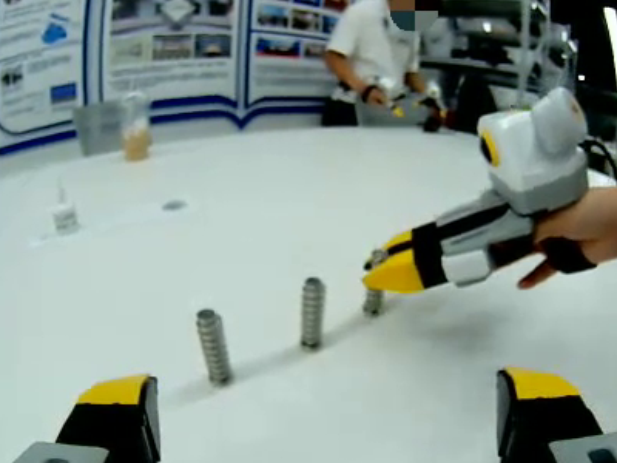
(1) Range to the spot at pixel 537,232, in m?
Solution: 0.183 m.
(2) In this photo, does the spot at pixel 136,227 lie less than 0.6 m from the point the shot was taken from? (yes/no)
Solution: yes
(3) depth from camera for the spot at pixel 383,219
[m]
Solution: The spot at pixel 383,219 sits about 0.453 m away.
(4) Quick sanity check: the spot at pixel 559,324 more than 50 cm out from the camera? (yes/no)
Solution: no
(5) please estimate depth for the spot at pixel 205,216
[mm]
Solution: Its depth is about 444 mm.
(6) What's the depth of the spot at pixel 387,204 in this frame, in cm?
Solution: 50.8 cm, roughly.
